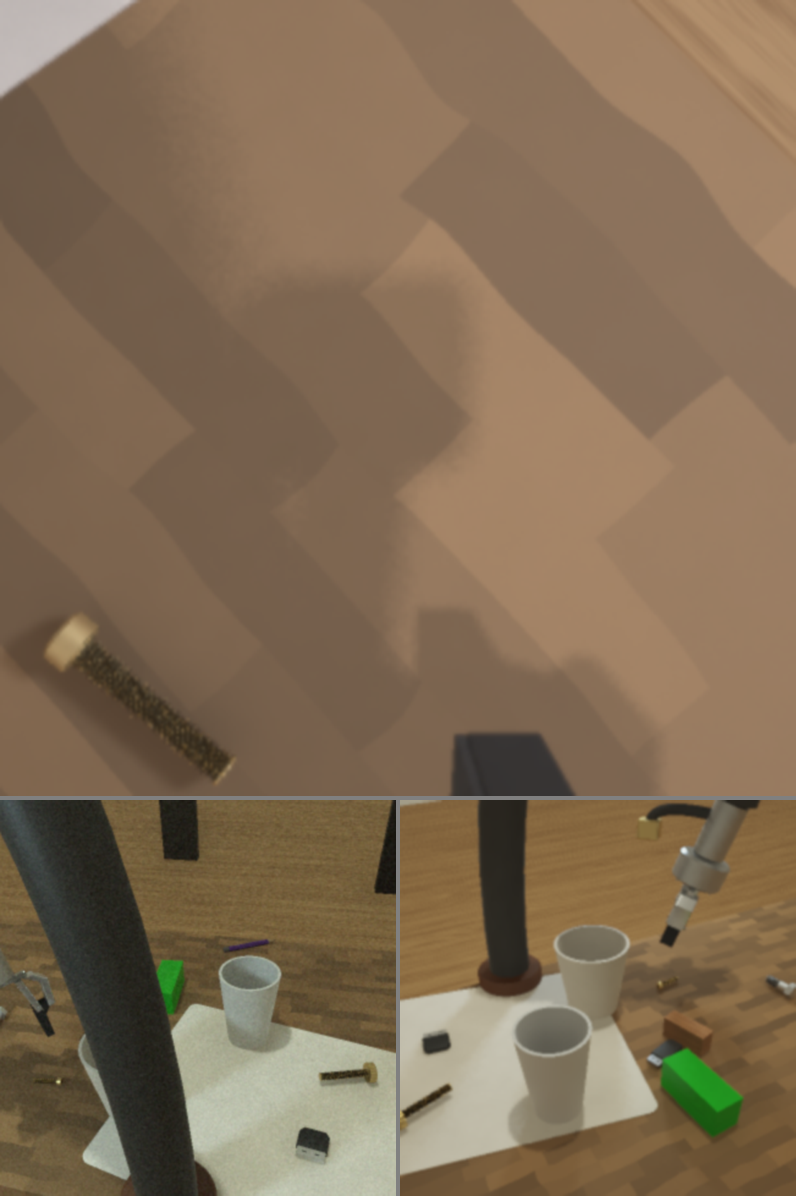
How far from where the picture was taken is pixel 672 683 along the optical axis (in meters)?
0.185

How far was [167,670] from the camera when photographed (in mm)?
186

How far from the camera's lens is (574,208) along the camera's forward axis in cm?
18.7

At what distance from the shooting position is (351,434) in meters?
0.187

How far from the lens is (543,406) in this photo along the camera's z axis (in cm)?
18.7

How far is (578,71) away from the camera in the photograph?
0.188 metres

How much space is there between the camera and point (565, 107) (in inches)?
7.40

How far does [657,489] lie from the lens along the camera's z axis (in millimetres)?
186
